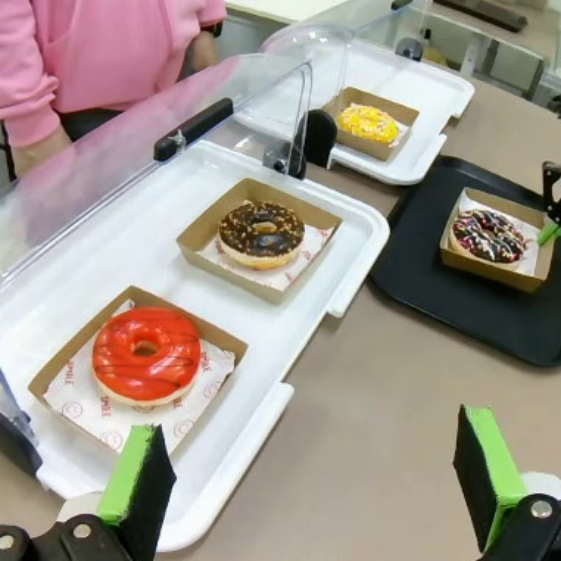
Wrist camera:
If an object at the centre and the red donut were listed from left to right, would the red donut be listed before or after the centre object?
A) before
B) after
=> A
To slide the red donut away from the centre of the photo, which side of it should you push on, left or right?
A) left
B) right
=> B
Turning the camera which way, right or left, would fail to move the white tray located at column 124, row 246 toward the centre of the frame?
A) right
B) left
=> A
